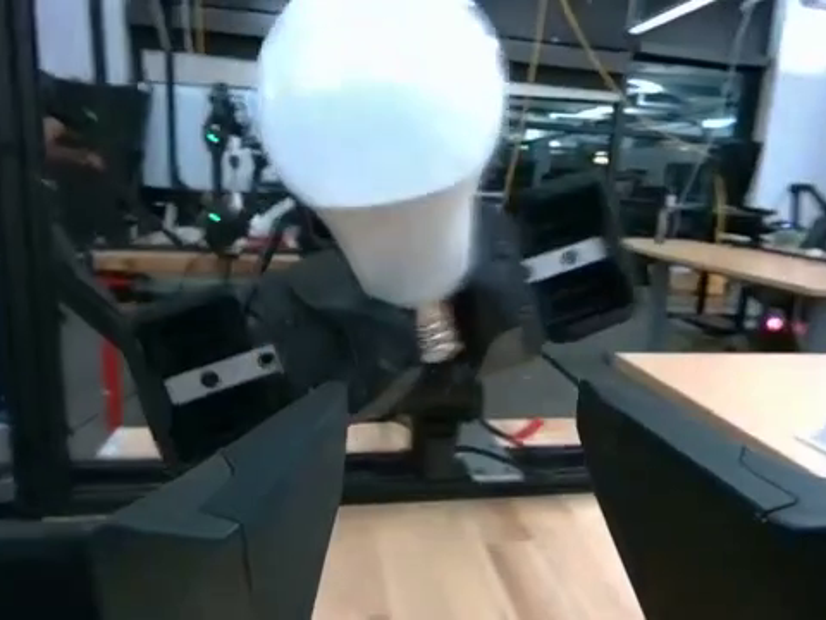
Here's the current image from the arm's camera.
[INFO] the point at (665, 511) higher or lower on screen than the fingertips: Lower
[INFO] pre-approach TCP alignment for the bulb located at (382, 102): Left by 2 centimeters and up by 5 centimeters
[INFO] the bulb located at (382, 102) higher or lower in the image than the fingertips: Higher
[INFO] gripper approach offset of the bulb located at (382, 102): 3 centimeters
